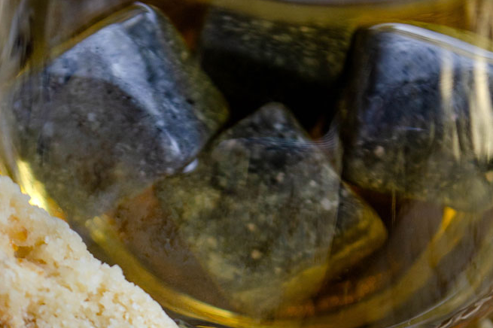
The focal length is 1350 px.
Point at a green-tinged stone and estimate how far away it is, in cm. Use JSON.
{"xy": [269, 213], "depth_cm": 16.2}
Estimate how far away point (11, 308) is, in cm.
14.3
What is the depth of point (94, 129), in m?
0.162
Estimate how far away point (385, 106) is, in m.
0.161
